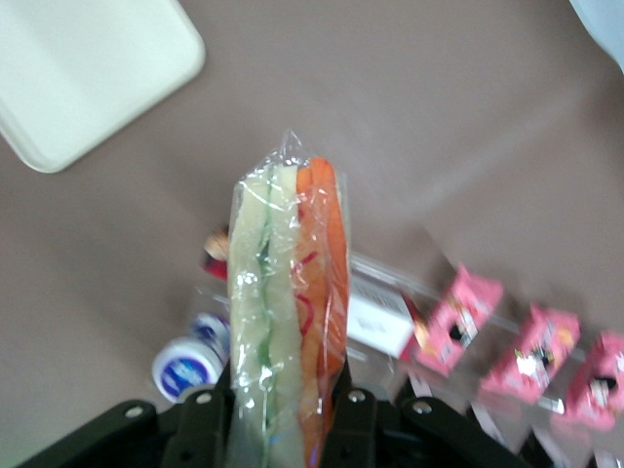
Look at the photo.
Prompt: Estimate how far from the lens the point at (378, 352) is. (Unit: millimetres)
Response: About 466 mm

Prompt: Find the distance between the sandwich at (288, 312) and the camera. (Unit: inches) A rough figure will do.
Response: About 6 in

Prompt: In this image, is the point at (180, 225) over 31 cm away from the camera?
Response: Yes

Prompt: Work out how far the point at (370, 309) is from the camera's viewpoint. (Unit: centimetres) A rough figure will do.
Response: About 38 cm

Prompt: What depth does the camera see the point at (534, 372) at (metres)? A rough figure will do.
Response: About 0.43 m

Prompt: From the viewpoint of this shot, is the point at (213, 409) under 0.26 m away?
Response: Yes

